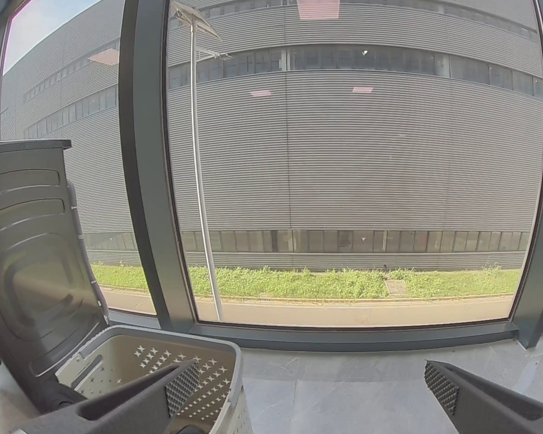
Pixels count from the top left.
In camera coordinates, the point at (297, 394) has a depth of 653 mm.
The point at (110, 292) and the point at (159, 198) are 677 mm apart.
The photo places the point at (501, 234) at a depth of 672 mm.
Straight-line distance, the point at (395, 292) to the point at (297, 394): 512 mm.
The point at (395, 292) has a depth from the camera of 809 mm.
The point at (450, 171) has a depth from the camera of 677 mm.
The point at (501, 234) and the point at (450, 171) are 349 mm apart.
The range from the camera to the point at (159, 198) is 827 mm.
